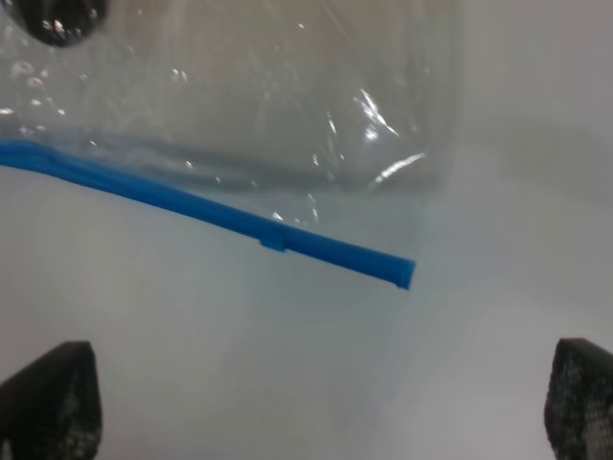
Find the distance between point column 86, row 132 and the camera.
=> About 31 cm.
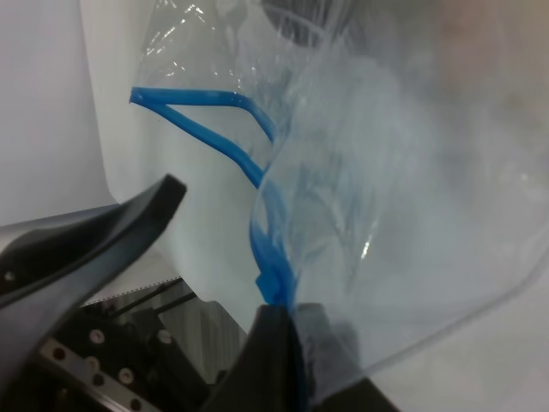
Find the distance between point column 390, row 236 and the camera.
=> About 28 cm.
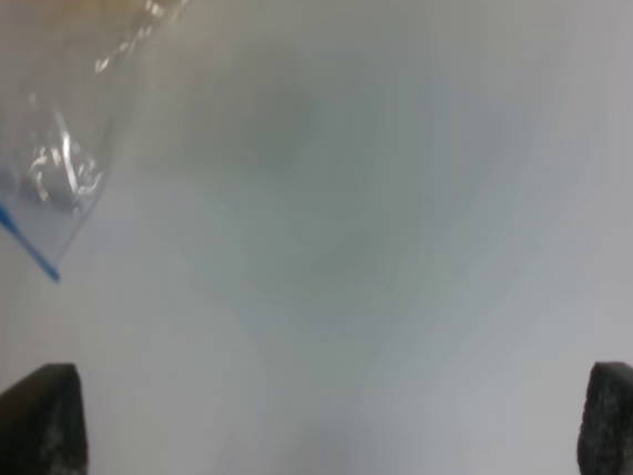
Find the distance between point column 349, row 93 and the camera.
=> About 35 cm.
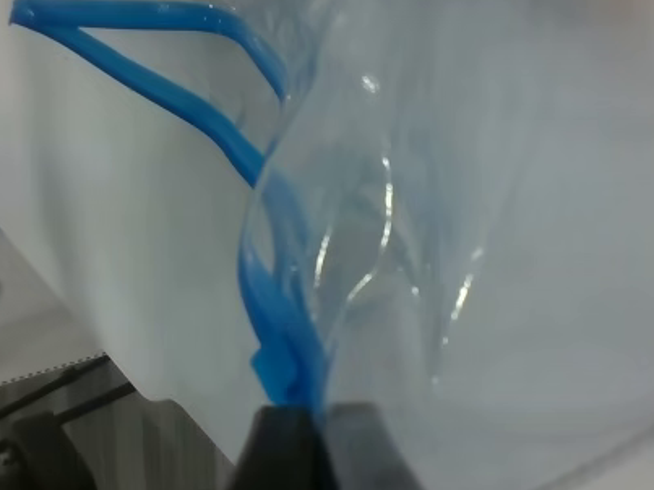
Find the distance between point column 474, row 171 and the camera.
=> About 28 cm.
